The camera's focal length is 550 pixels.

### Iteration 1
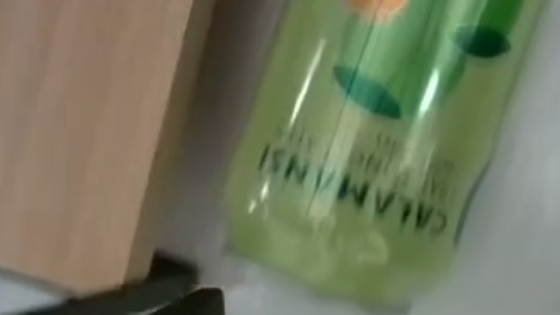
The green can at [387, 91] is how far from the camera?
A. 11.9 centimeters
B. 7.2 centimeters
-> A.

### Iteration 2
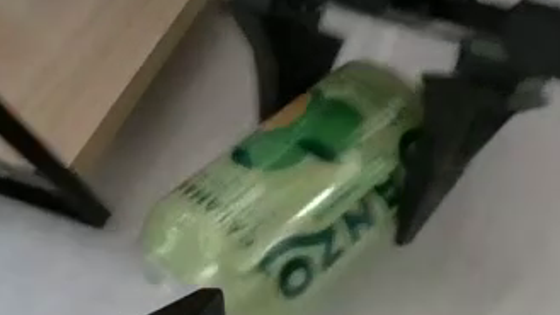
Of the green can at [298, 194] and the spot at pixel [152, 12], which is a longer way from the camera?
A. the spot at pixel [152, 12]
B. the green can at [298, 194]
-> A.
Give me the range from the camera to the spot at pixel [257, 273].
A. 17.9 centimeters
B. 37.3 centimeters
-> A.
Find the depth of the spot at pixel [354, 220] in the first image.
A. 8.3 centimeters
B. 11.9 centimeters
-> B.
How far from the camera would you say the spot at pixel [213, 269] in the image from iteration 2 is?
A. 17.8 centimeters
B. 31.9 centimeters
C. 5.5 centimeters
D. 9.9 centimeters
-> A.

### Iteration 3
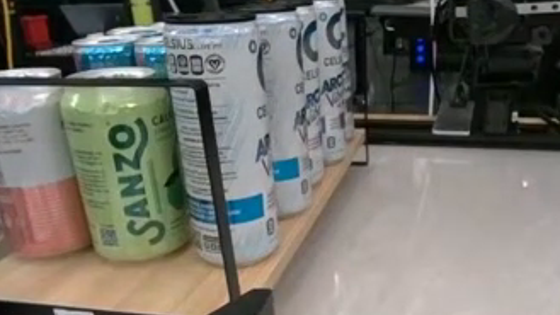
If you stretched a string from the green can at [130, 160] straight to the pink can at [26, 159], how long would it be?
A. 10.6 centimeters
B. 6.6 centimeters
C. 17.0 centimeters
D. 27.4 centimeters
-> B.
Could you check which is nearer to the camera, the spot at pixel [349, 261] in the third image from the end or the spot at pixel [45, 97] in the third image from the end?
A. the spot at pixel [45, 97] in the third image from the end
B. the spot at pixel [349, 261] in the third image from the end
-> B.
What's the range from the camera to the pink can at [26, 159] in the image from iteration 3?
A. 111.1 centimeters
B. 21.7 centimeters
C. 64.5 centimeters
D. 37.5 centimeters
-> D.
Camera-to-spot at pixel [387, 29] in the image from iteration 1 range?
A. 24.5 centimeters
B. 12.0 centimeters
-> B.
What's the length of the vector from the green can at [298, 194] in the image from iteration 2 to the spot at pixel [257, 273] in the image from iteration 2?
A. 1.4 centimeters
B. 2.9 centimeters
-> B.
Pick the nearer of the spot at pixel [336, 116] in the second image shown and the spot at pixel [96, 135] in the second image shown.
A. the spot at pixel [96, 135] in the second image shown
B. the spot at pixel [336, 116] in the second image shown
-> B.
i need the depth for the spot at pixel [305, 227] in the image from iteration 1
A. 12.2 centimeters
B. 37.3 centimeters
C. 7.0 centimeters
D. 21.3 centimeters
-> A.
